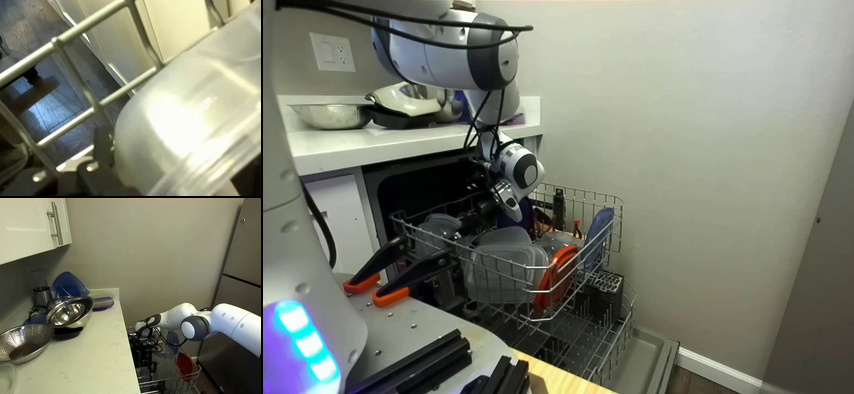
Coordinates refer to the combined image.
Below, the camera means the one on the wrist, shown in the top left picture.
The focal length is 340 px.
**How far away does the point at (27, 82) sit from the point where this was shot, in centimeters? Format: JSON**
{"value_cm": 138.8}

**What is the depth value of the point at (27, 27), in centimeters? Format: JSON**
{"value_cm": 169.7}

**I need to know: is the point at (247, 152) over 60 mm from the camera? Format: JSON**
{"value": true}

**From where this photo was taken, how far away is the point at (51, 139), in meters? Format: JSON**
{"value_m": 0.184}

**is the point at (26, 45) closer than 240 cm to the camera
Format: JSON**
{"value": true}

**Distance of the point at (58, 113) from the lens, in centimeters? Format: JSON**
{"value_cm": 120.8}

